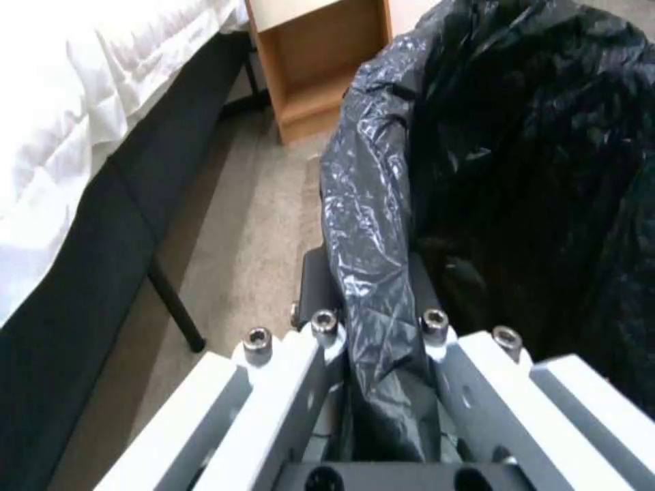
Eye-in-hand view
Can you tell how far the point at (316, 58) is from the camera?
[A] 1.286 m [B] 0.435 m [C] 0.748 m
A

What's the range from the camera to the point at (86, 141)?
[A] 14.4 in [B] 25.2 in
A

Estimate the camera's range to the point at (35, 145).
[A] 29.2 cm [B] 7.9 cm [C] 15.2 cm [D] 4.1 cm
A

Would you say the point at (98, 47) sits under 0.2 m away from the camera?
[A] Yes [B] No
B

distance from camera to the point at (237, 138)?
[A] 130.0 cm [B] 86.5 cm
A

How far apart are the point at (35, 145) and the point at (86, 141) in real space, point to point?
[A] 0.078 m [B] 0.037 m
A

